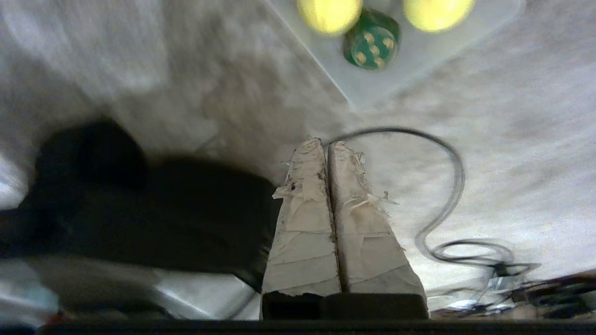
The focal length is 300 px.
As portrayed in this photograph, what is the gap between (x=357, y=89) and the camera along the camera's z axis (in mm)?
415

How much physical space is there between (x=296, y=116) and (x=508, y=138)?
36.0cm

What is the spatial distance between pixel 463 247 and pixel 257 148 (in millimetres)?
613

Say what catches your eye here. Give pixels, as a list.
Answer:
- loose cable (459, 179)

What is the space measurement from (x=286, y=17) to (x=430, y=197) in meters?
0.45

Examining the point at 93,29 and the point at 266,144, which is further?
the point at 266,144

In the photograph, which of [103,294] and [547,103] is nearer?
[103,294]

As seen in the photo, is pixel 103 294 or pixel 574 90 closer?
pixel 103 294

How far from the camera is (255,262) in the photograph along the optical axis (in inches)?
13.70

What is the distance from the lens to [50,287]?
0.28 m

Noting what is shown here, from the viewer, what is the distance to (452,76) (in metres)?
0.41

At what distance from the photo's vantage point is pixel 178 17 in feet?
1.13

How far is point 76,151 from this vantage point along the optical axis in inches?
14.78

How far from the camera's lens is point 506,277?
0.92 meters

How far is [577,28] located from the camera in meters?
0.37

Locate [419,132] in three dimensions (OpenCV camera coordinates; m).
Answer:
(0.194, -0.060, 0.479)

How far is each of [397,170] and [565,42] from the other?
0.28m

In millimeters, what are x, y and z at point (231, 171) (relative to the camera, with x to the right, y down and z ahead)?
(-109, 3, 488)
